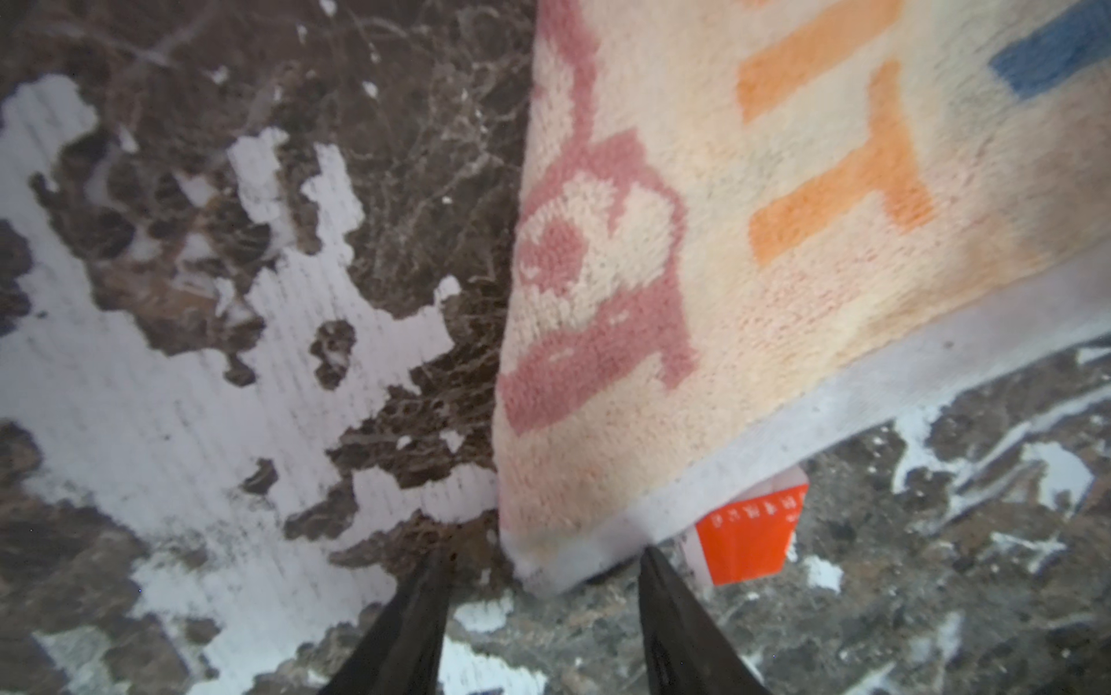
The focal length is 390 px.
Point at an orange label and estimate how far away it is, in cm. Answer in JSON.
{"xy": [746, 531], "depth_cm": 9.2}
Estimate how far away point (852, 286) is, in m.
0.085
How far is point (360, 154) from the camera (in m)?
0.078
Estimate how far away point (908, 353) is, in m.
0.091
